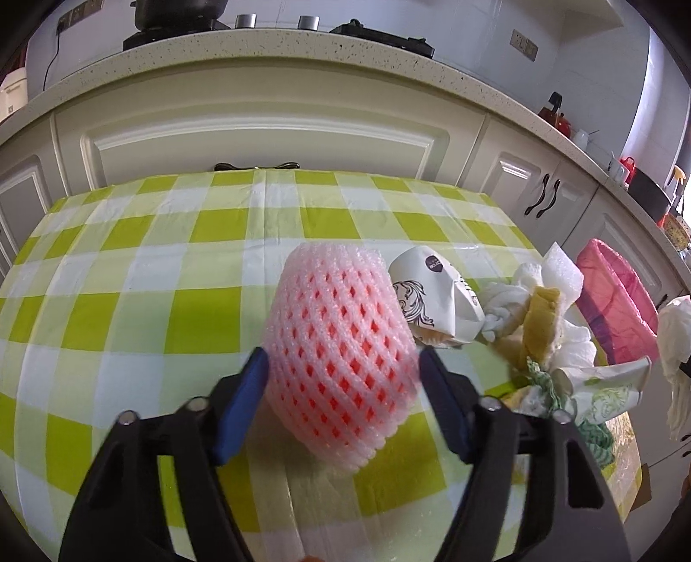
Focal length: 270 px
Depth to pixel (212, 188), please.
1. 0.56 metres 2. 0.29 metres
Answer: 2. 0.29 metres
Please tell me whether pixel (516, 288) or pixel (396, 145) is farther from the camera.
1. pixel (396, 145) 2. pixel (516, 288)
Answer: 1. pixel (396, 145)
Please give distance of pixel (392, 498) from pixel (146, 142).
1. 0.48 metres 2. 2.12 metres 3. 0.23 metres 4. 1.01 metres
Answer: 1. 0.48 metres
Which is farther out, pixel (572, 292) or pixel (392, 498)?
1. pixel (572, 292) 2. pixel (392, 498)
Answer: 1. pixel (572, 292)
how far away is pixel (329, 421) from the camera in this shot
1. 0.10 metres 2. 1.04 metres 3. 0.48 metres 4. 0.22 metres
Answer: 1. 0.10 metres
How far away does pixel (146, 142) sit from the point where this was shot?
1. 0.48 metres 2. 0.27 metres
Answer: 2. 0.27 metres
